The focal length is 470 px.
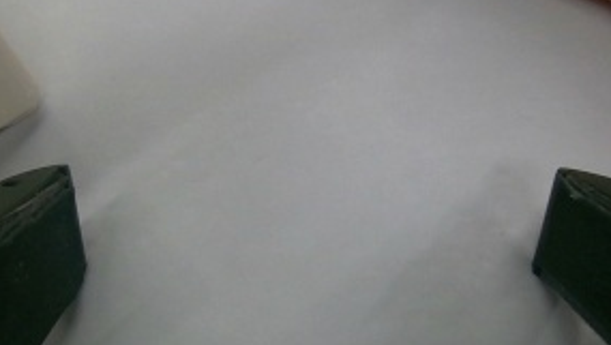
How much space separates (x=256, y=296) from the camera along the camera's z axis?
91 mm

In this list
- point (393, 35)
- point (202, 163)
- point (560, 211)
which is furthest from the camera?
point (393, 35)

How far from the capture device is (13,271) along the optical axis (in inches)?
2.45

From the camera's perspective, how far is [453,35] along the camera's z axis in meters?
0.125

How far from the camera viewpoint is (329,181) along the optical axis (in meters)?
0.104

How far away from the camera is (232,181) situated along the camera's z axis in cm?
10.2

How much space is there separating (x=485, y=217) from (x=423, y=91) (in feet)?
0.113

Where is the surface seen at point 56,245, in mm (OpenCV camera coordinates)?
(-41, 12, 73)

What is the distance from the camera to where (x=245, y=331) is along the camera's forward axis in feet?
0.288

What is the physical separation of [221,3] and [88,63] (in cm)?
3.8

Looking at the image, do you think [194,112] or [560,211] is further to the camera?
[194,112]

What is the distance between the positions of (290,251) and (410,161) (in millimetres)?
35

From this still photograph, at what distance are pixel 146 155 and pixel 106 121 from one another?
0.045 feet

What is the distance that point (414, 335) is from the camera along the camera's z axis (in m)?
0.090

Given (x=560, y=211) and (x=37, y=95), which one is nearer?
(x=560, y=211)

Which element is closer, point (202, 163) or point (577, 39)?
point (202, 163)

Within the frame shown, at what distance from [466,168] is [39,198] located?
0.087 m

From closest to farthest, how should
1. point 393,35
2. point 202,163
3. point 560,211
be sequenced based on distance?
point 560,211
point 202,163
point 393,35

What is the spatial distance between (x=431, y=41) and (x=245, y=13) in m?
0.049

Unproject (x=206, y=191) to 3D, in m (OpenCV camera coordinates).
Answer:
(-0.022, 0.004, 0.100)

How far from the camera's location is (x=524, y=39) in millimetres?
127

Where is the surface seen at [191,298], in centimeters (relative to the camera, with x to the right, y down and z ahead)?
(-2.2, 2.5, 9.0)

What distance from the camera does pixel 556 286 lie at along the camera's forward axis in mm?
83
